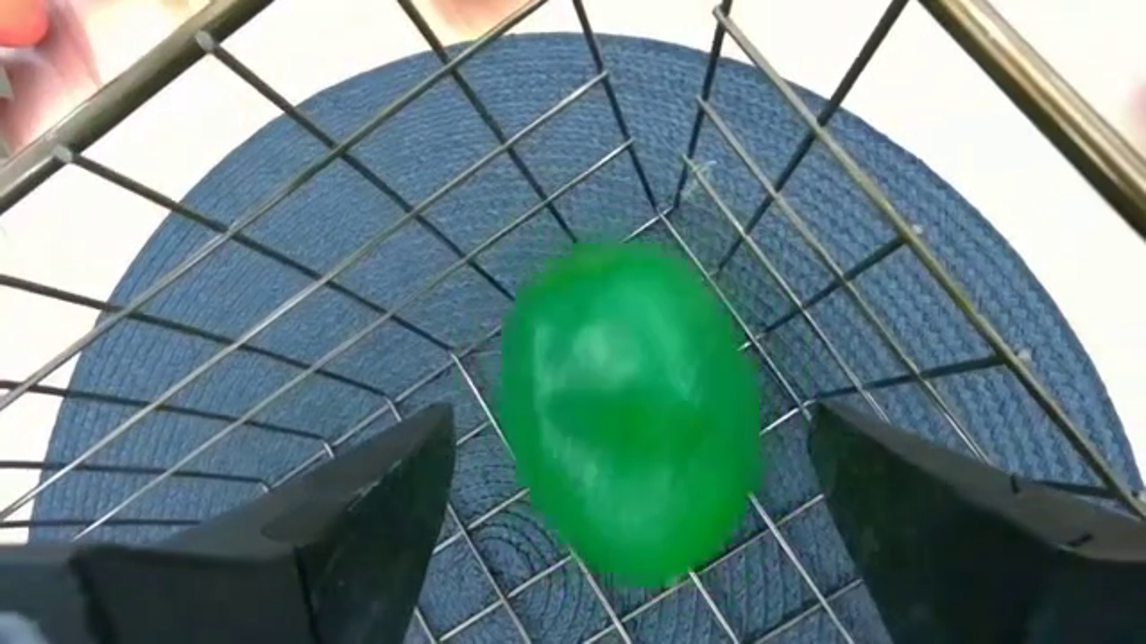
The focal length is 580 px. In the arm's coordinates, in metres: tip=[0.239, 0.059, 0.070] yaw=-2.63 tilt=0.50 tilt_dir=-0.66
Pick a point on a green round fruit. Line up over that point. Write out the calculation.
Green round fruit: at (627, 412)
Going straight down, the gripper lands at: (636, 420)
Error right in the picture ≈ -0.002 m
Error up in the picture ≈ 0.001 m
Picture right, in the arm's axes = (cos(yaw), sin(yaw)) = (cos(-2.63), sin(-2.63)) = (-0.872, -0.490)
Picture up, in the arm's axes = (-sin(yaw), cos(yaw)) = (0.490, -0.872)
Move = error right * picture right + error up * picture up = -0.002 * (-0.872, -0.490) + 0.001 * (0.490, -0.872) = (0.002, 0.000) m
New position = tip + move = (0.239, 0.059) + (0.002, 0.000) = (0.241, 0.059) m
Length of the move = sqrt(0.002^2 + 0.000^2) = 0.002 m
Lined up before moving (within 0.02 m)? 0.002 < 0.02, so yes
